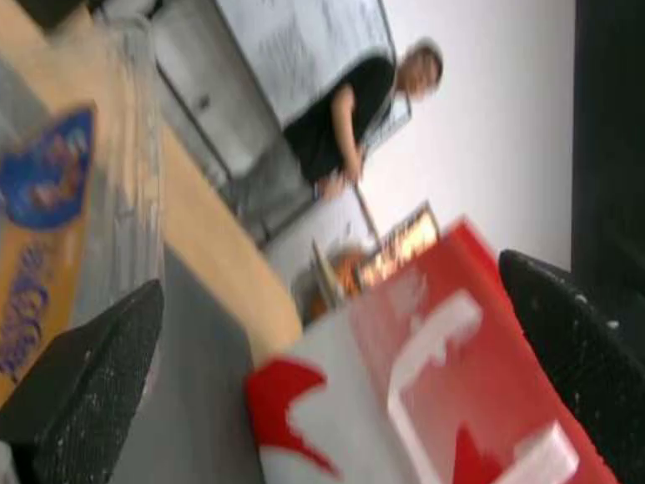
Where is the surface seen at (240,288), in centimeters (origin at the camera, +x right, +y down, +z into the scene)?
(-12.7, 5.4, 62.1)

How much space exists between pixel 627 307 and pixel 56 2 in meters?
0.473

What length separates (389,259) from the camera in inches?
64.69

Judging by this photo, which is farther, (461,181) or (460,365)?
(461,181)

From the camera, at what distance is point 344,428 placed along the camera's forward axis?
38.9cm

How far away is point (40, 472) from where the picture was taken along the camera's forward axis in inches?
2.39

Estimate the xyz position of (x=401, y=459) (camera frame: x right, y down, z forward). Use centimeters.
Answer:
(6.8, 14.1, 35.6)

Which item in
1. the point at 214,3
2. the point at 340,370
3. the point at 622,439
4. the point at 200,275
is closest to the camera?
the point at 622,439

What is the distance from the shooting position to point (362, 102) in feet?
6.778

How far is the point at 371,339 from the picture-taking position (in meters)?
0.418

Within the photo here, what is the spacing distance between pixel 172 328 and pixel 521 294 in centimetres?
33.3

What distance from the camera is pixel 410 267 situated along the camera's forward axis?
17.41 inches

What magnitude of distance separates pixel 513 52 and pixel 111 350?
360.0 cm

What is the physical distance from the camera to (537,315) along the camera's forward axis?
0.105 m

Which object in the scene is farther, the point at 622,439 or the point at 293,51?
the point at 293,51

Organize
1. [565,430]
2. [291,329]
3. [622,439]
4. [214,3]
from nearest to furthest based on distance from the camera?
1. [622,439]
2. [565,430]
3. [291,329]
4. [214,3]

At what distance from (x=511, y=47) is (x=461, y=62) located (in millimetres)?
421

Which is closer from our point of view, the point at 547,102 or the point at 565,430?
the point at 565,430

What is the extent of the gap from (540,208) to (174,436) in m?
4.297

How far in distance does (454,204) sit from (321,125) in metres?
1.981

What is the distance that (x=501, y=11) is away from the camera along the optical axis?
3.001 meters

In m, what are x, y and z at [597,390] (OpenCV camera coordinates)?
(0.055, 0.022, 0.085)

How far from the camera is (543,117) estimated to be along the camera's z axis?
11.589 feet
